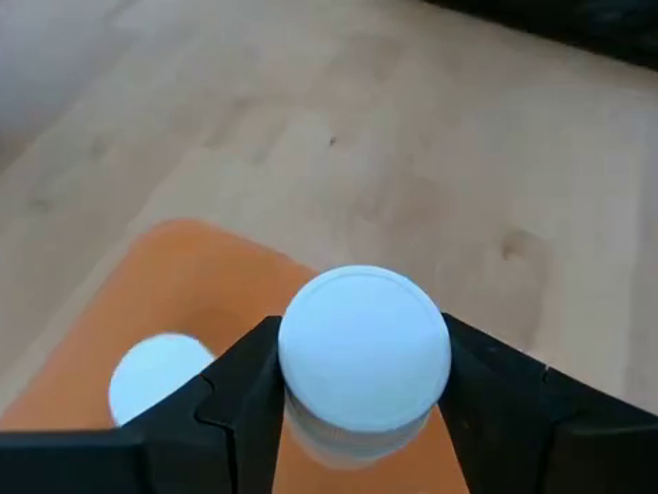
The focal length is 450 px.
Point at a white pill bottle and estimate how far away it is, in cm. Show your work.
Position in the image: (363, 342)
Opposite edges: (364, 266), (364, 467)
Size in the image = 467 − 266 = 201 px
Physical size ≈ 4.3 cm
Depth = focal length × physical size / size in the image = 450 × 4.3 / 201 = 9.6 cm
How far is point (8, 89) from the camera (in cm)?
30.0
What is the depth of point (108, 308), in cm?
16.3
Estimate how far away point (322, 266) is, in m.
0.24
